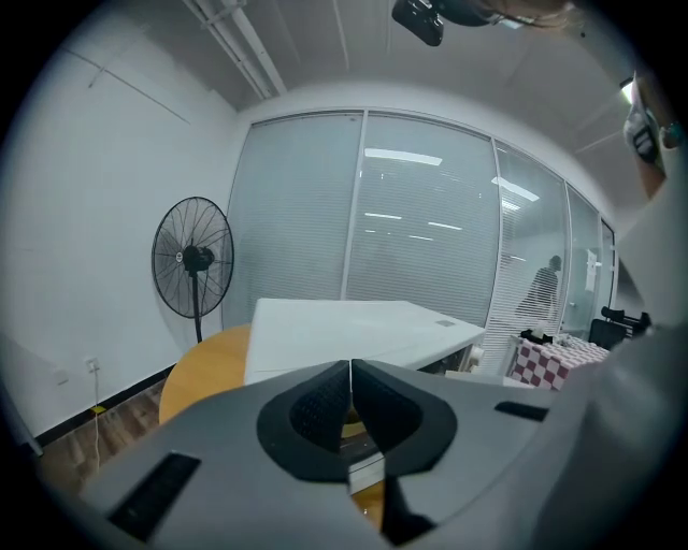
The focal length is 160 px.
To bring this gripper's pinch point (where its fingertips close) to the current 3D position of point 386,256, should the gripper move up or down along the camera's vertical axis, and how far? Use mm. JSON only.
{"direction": "up", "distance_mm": 183}

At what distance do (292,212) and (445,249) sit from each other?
1062mm

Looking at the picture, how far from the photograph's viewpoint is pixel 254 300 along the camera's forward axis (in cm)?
116.2

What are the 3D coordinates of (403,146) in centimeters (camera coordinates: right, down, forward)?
(40.9, -91.9, 92.8)

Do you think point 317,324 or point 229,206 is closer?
point 317,324

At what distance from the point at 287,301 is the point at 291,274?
81.7 centimetres

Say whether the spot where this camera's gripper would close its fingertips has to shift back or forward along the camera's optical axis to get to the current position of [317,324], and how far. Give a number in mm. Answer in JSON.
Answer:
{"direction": "forward", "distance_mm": 123}

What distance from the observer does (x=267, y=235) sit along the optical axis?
1109 mm

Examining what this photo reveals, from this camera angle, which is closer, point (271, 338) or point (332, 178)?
point (271, 338)

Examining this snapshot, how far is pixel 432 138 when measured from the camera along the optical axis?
35.06 inches

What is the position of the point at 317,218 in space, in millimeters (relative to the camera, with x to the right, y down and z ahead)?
(-188, -392, 1049)

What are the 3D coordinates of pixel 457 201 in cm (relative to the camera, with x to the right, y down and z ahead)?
(75.3, -50.9, 91.0)

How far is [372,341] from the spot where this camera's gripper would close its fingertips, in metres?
0.102

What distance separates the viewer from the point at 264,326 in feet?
0.647

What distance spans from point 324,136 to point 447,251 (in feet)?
3.998

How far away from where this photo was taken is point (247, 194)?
1.111 meters

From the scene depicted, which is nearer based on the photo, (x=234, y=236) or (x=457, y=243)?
(x=457, y=243)

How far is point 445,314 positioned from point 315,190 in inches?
48.11

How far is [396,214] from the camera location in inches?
38.37

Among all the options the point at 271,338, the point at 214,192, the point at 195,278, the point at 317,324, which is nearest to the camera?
the point at 271,338

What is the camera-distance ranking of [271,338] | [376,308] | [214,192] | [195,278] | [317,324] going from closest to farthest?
[271,338], [317,324], [376,308], [195,278], [214,192]

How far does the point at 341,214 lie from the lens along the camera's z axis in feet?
3.362

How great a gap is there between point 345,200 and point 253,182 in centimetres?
79.3

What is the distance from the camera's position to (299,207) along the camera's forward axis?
41.75 inches

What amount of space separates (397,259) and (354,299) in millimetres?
376

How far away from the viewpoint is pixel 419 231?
96.2 centimetres

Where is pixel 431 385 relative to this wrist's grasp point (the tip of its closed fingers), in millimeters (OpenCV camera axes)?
(32, -3, -48)
